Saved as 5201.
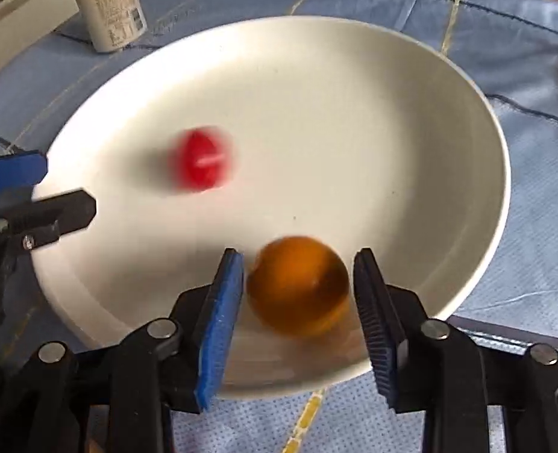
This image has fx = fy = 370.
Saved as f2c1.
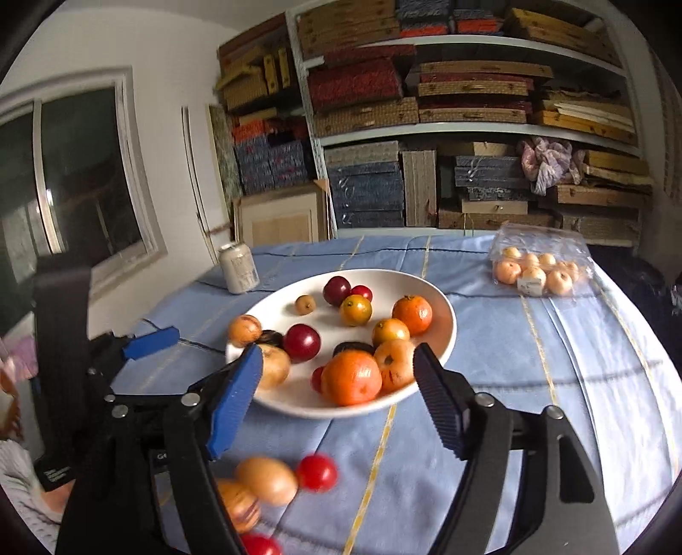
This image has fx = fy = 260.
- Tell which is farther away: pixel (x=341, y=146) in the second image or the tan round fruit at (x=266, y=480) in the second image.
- pixel (x=341, y=146) in the second image
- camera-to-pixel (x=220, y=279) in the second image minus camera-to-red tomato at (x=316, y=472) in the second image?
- 40.7 cm
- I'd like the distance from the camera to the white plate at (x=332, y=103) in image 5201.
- 22.8 cm
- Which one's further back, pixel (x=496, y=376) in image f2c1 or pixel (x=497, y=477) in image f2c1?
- pixel (x=496, y=376) in image f2c1
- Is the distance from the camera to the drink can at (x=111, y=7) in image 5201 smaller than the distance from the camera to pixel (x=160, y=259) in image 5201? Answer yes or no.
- no
